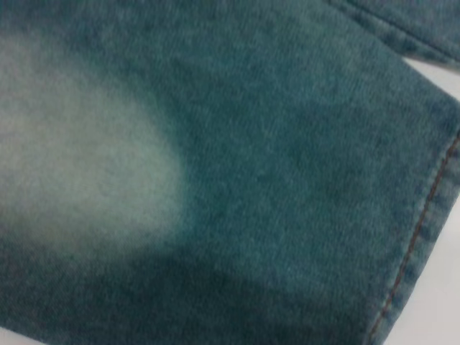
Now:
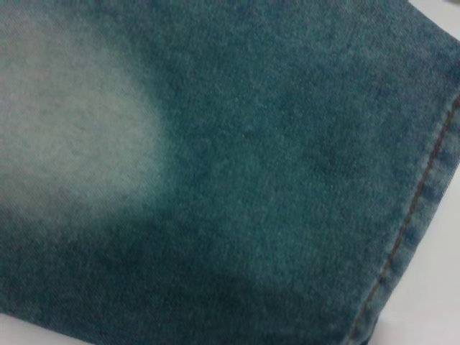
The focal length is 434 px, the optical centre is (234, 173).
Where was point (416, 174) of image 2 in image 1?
[414, 215]
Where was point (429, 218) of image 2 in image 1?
[426, 256]
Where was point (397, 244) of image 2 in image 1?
[398, 280]
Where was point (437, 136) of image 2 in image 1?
[432, 181]
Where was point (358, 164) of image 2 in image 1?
[360, 206]
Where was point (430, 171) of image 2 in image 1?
[426, 213]
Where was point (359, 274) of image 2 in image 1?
[362, 308]
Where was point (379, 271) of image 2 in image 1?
[381, 305]
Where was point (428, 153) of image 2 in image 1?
[424, 196]
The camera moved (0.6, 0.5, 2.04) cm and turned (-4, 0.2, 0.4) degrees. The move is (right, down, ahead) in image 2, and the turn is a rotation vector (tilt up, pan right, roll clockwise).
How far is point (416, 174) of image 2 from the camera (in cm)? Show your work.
Match in image 1: (414, 215)
Lens distortion: small
Corrected for the turn = (414, 215) rotated by (4, -0.2, -0.4) degrees = (412, 183)
Shift in y = 183 − 174 = 9 px, too small to triangulate
Depth by eye ≈ 20.6 cm
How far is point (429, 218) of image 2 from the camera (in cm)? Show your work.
Match in image 1: (426, 256)
Lens distortion: small
Corrected for the turn = (426, 256) rotated by (4, -0.2, -0.4) degrees = (423, 224)
Shift in x = 423 − 429 = -6 px, too small to triangulate
Depth by eye ≈ 20.6 cm
